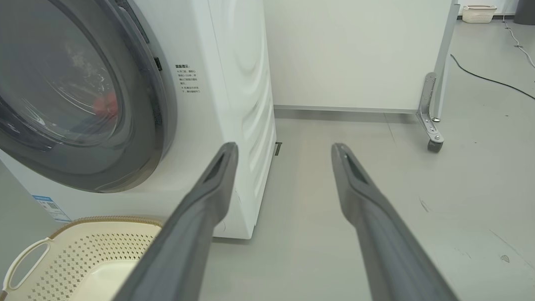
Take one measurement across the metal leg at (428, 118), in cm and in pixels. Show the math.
True size ~ 24.7 cm
Opposite edges: (424, 82), (432, 151)
Apparent size = sqrt((432 - 424)**2 + (151 - 82)**2) = 69 px
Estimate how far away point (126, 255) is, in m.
0.563
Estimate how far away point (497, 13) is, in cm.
233.9
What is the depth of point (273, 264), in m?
0.553
